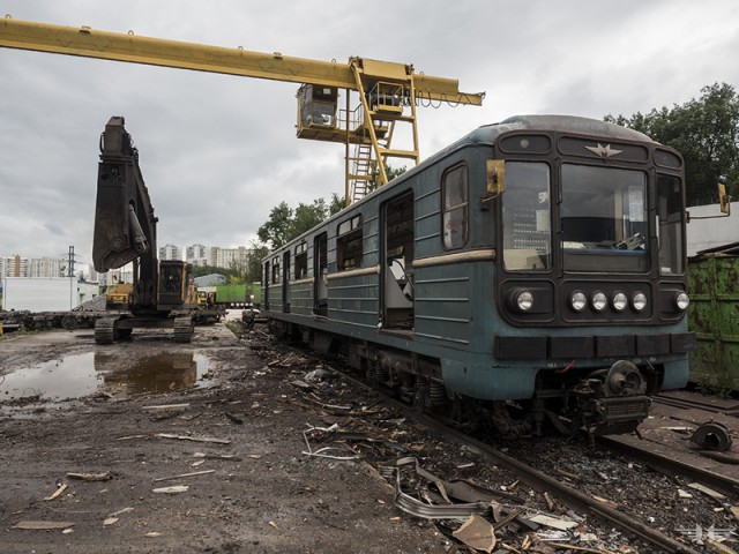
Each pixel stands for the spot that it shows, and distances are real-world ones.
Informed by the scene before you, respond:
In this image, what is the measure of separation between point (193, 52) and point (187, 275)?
7743 mm

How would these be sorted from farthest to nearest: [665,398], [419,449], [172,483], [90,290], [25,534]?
[90,290]
[665,398]
[419,449]
[172,483]
[25,534]

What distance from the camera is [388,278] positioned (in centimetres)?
721

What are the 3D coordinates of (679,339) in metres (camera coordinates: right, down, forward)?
(3.04, 0.62, 5.04)

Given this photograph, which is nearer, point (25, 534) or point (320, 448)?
point (25, 534)

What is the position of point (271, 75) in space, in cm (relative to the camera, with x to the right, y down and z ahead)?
(-288, -595, 1519)

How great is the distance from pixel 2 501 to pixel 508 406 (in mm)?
4679

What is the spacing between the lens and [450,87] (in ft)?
56.6

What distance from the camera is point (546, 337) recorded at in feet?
14.7

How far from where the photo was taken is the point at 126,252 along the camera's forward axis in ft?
45.1

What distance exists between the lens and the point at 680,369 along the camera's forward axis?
514 centimetres

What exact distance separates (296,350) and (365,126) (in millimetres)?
7389

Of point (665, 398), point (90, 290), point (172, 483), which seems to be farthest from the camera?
point (90, 290)

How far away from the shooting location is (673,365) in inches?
201

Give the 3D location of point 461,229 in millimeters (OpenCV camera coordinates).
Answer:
(884, -461, 4949)

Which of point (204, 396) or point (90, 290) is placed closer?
point (204, 396)

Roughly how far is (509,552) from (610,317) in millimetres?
2427

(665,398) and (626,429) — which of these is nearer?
(626,429)

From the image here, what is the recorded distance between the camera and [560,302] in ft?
15.2

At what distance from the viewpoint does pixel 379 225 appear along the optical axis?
6996 mm

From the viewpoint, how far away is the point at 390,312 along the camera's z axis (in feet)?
23.7

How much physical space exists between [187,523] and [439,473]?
221 cm

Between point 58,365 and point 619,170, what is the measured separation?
12.4 metres
